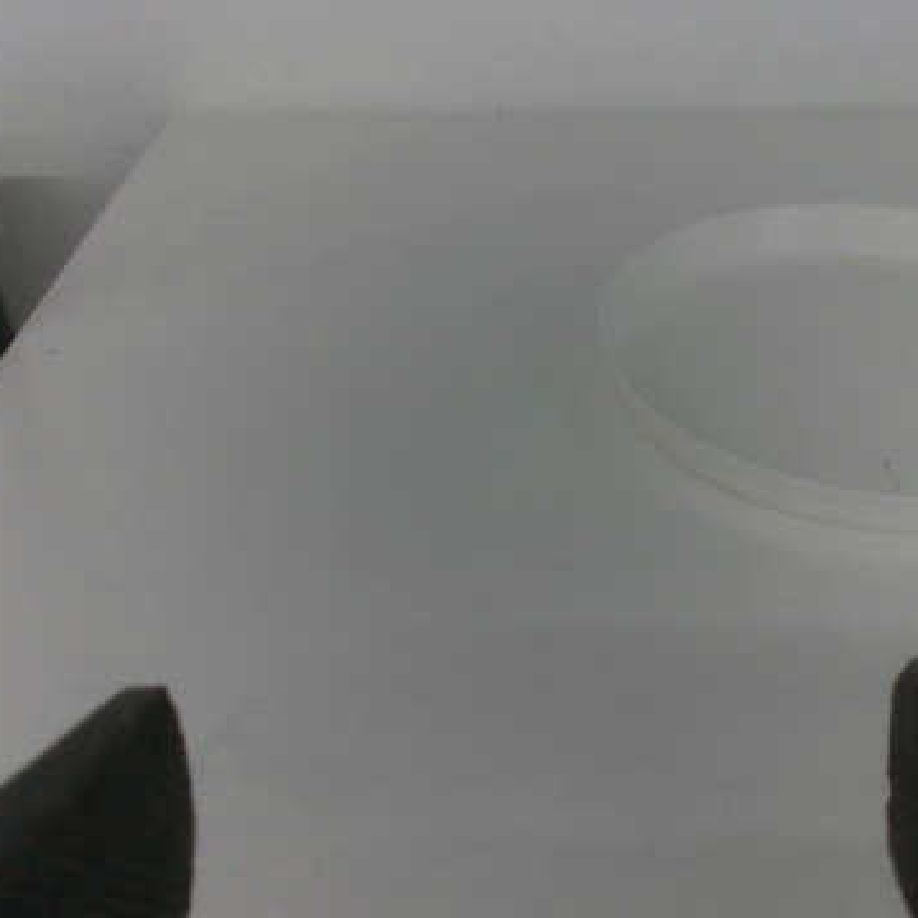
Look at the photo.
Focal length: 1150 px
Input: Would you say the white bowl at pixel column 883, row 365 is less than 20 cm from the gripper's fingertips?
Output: no
